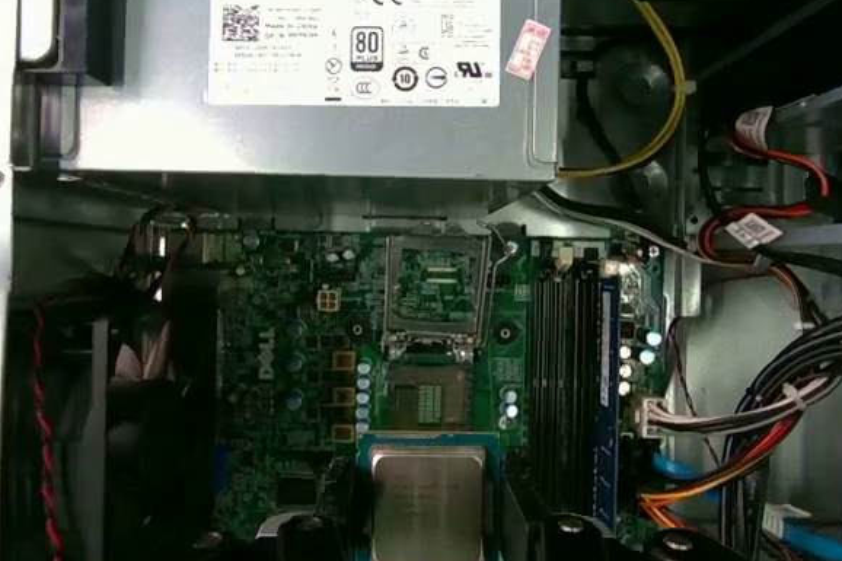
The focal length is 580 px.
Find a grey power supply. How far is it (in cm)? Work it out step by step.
Pixel: (322, 57)
Edges: (125, 37), (557, 44)
Size in the image = √((557 - 125)² + (44 - 37)²) = 432 px
Actual size ≈ 11.6 cm
Depth = focal length · actual size / size in the image = 580 · 11.6 / 432 = 15.6 cm
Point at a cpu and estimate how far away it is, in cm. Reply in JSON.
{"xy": [427, 503], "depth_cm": 14.8}
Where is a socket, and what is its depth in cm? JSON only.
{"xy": [430, 395], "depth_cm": 29.2}
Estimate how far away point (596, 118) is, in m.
0.303
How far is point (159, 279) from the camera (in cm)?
24.3
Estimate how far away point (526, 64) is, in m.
0.153
